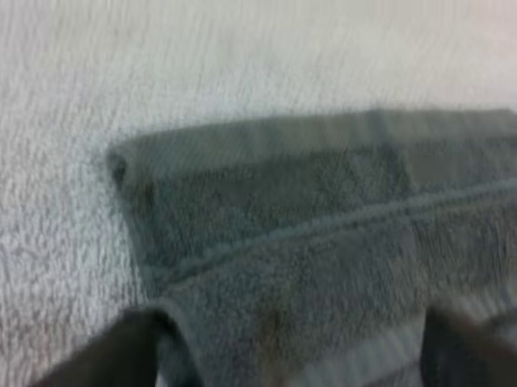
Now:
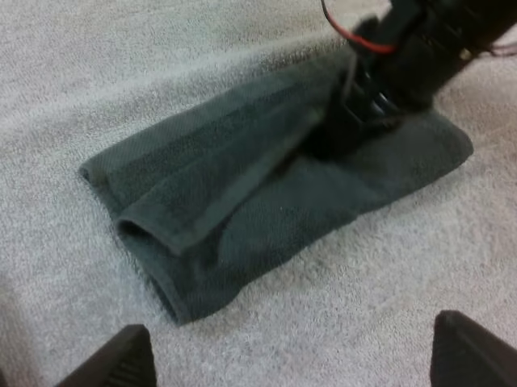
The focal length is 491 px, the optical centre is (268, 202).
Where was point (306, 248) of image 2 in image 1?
out of view
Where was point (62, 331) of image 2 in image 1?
out of view
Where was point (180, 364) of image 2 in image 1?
out of view
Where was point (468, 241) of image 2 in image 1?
out of view
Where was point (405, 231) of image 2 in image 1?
out of view
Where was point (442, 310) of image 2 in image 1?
out of view
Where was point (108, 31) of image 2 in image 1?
out of view
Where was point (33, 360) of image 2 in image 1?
out of view
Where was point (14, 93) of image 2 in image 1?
out of view
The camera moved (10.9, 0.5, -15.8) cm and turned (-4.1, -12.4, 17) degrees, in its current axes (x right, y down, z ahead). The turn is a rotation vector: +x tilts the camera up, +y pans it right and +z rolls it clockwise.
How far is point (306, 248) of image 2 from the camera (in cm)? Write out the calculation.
Match in image 1: out of view, so can't triangulate
Estimated depth ~ 33.7 cm
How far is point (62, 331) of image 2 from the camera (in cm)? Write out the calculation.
Match in image 1: out of view, so can't triangulate
Estimated depth ~ 27.6 cm
